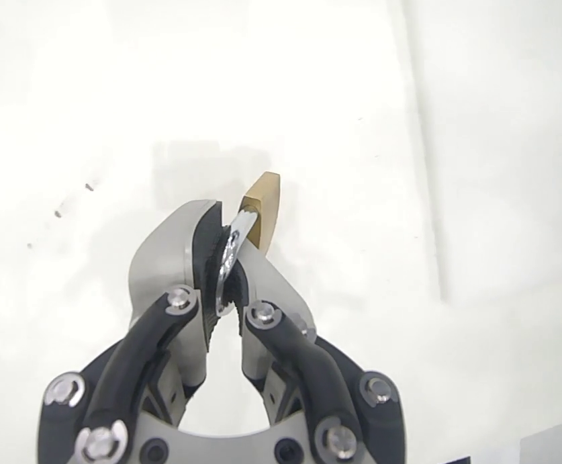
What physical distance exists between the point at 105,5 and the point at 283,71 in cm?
9.0

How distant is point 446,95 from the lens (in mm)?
176

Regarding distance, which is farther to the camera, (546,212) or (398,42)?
(546,212)

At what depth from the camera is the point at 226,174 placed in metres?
0.17

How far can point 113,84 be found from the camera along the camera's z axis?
0.14 metres

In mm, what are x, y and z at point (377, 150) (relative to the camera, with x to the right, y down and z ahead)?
(50, -43, 177)

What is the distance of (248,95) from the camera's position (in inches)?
6.21

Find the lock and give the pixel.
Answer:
[262, 206]

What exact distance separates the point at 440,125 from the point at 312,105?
0.07m

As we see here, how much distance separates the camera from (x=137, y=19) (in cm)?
13.9

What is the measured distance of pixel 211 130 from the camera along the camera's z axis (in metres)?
0.16

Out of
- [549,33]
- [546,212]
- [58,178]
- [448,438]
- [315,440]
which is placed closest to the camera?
[315,440]

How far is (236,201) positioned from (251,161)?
22 millimetres

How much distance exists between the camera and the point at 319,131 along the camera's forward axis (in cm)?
16.9

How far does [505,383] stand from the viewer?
23.7 centimetres

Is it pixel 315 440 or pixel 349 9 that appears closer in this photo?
pixel 315 440

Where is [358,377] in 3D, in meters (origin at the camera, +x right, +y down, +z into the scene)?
(0.018, 0.033, 0.076)

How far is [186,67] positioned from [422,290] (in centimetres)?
18.1
